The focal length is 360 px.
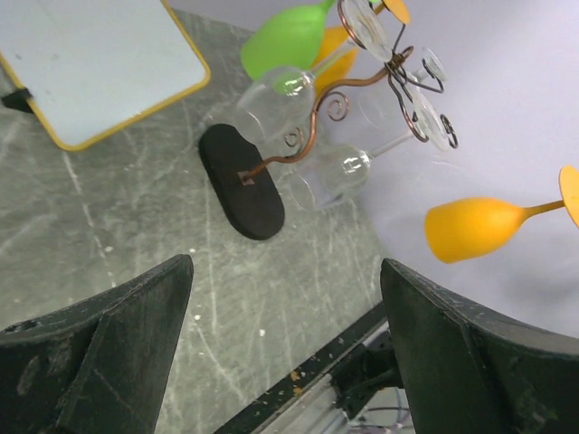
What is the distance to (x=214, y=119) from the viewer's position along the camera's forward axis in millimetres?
644

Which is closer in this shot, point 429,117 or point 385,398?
point 429,117

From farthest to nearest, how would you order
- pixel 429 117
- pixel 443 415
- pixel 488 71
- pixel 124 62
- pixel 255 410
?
pixel 488 71, pixel 255 410, pixel 124 62, pixel 429 117, pixel 443 415

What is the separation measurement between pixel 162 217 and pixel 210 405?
253 millimetres

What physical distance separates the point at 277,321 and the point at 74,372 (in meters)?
0.50

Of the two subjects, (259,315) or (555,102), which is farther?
(555,102)

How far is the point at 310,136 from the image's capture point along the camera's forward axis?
50.3 cm

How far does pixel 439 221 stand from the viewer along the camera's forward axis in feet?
1.53

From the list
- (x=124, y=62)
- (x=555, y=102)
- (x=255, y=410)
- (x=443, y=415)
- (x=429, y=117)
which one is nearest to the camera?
(x=443, y=415)

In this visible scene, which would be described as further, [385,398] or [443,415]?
[385,398]

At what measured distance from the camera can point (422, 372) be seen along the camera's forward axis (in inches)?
4.14

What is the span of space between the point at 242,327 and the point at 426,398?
432 mm

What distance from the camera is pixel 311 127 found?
19.67 inches

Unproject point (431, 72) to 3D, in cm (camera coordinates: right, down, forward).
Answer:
(19.5, -19.9, 47.7)

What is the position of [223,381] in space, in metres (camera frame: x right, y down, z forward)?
(-0.085, 0.210, 0.457)

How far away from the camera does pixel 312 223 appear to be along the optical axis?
27.79 inches

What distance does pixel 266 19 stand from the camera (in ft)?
2.75

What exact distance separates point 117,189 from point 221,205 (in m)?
0.16

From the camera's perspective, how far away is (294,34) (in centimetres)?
40.7

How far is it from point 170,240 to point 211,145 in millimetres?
184

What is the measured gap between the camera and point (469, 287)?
77.6cm

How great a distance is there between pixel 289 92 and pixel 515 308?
66.6 cm

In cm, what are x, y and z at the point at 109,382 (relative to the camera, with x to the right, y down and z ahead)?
(-4.4, 4.0, 8.5)
